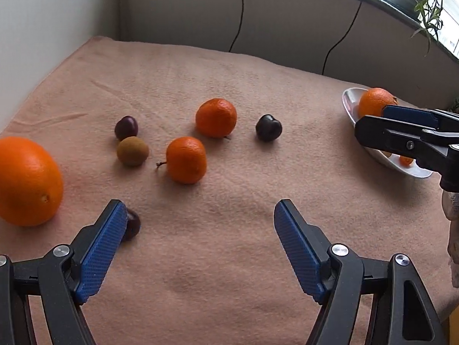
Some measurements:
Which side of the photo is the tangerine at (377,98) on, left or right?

right

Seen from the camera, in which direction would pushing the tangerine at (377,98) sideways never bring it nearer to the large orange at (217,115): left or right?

right

